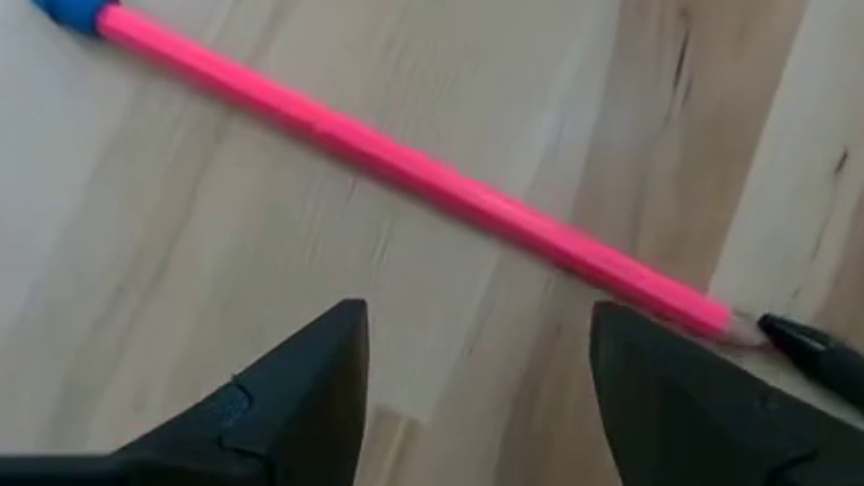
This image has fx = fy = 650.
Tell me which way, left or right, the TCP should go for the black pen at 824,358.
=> right
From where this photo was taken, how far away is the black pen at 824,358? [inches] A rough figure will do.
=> approx. 5 in
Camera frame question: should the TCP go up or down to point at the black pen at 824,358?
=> down
